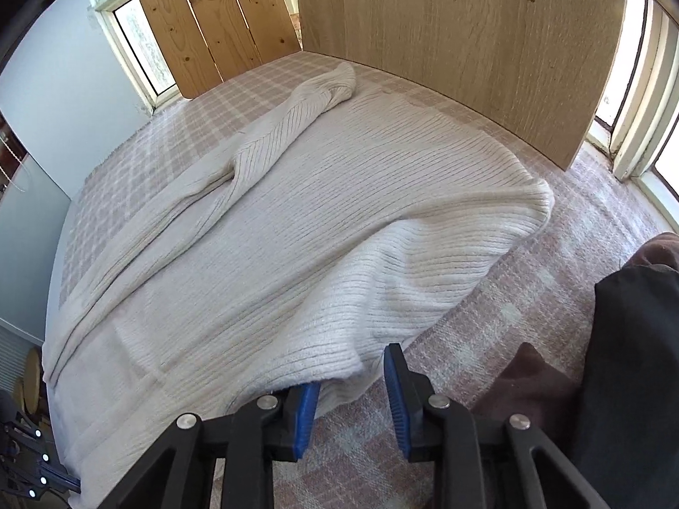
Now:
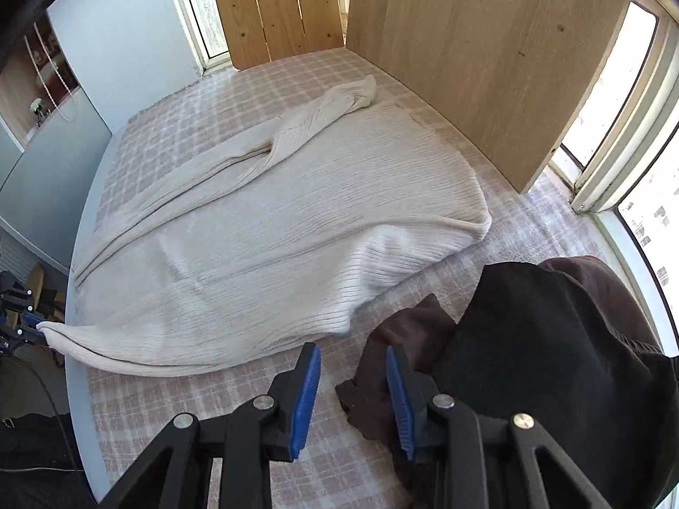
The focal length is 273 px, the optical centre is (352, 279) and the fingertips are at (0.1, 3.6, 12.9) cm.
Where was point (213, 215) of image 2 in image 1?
[173, 280]
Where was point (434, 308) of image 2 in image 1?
[544, 375]
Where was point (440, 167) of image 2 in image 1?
[470, 153]
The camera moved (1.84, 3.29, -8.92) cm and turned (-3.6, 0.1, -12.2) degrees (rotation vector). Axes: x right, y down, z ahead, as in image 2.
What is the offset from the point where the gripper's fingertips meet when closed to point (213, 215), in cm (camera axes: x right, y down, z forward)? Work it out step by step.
Match in image 1: (173, 280)
Lens distortion: too large to triangulate
Estimated depth ≈ 25.6 cm
Right of the camera ≈ -14.8 cm
Down from the camera ≈ -6.7 cm
From the fingertips = (right, down, depth) - fingertips = (-14.8, -6.7, 25.6) - (0.1, 3.6, 12.9) = (-14.9, -10.3, 12.7) cm
Would the fingertips close on that exact spot? no
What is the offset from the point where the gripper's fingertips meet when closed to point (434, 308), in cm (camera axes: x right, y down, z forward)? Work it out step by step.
Match in image 1: (544, 375)
Lens distortion: too large to triangulate
Estimated depth ≈ 19.6 cm
Right of the camera ≈ 6.1 cm
Down from the camera ≈ 2.2 cm
From the fingertips = (right, down, depth) - fingertips = (6.1, 2.2, 19.6) - (0.1, 3.6, 12.9) = (6.0, -1.4, 6.7) cm
Would the fingertips close on that exact spot? no
